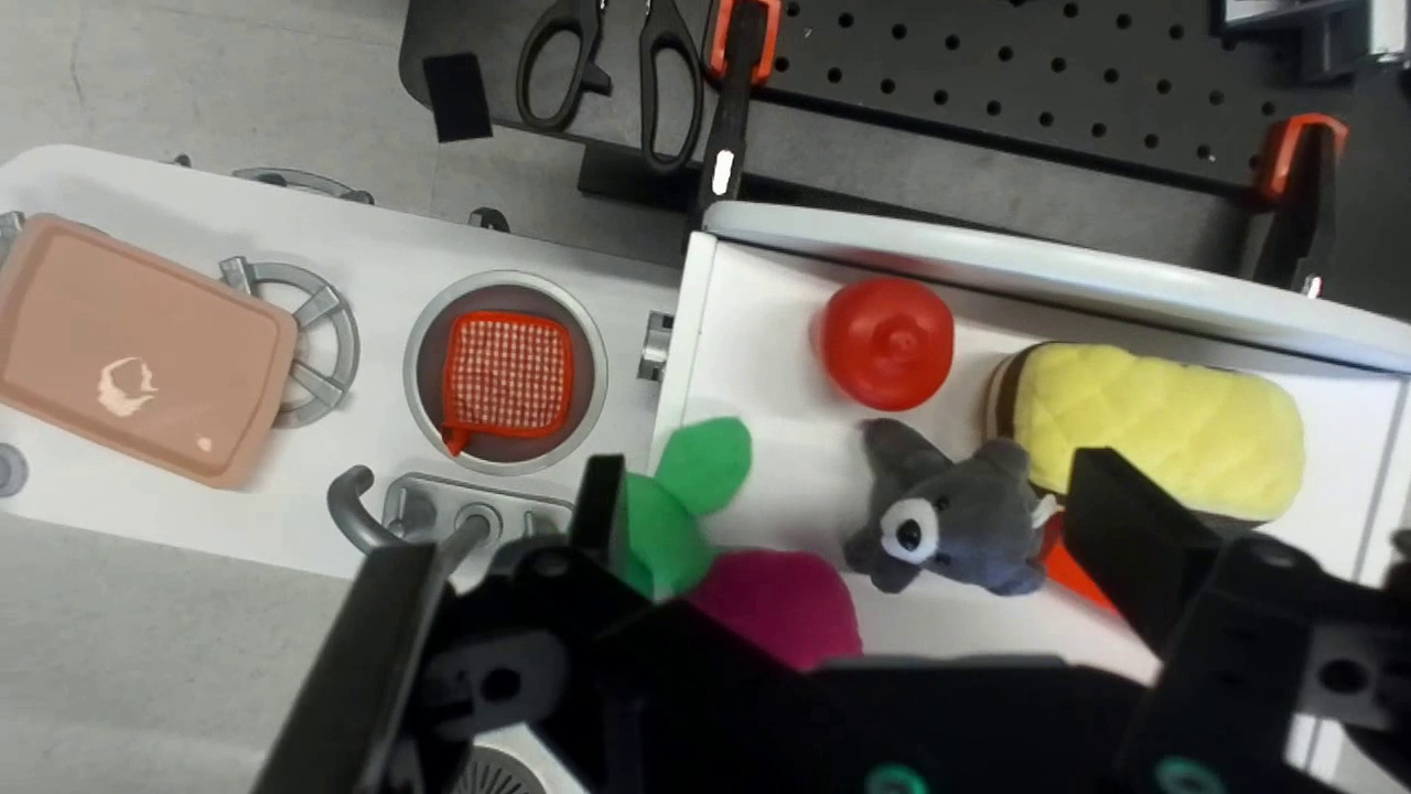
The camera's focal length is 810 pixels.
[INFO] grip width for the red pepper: 38 millimeters.
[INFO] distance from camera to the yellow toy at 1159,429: 227 millimeters.
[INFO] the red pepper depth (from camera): 227 millimeters.
